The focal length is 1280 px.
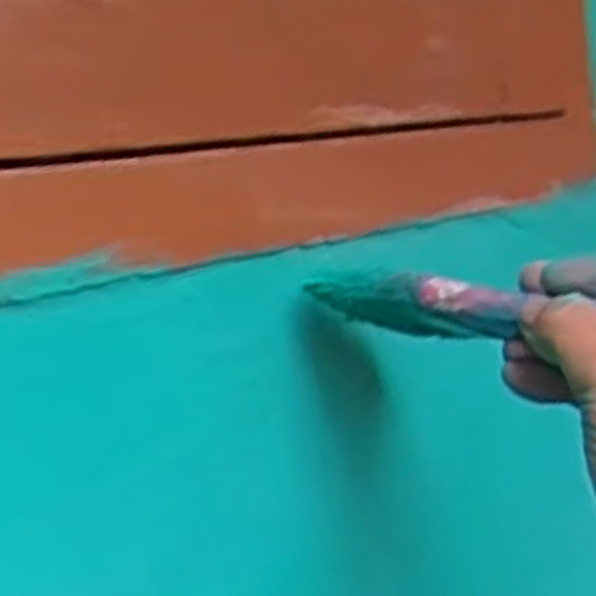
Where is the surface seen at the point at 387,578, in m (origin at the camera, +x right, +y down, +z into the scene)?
(0.037, 0.118, 0.533)

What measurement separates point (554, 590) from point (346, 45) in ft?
0.93

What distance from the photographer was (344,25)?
0.55 m

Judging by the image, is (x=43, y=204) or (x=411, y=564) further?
(x=411, y=564)

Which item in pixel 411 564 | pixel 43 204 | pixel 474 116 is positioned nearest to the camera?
pixel 43 204

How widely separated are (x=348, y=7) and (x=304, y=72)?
39mm

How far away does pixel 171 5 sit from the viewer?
47.2 cm

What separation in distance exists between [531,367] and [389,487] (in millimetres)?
135

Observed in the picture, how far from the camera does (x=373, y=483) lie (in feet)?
1.78

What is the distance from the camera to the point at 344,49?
0.55 meters

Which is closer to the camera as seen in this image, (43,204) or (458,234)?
(43,204)

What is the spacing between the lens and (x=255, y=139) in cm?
50.9

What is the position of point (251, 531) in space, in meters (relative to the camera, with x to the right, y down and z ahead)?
(-0.018, 0.090, 0.489)

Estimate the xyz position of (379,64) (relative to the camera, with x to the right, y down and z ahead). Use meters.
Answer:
(0.036, -0.101, 0.569)

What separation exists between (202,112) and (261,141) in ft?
0.09

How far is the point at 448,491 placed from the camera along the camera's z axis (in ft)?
1.95

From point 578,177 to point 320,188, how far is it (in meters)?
0.23

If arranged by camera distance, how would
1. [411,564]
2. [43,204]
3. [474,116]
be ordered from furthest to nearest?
[474,116], [411,564], [43,204]

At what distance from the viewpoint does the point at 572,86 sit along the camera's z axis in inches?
27.58

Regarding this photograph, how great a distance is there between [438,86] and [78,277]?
9.44 inches

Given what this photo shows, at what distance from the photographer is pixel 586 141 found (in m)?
0.71

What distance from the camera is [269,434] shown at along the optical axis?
500 millimetres
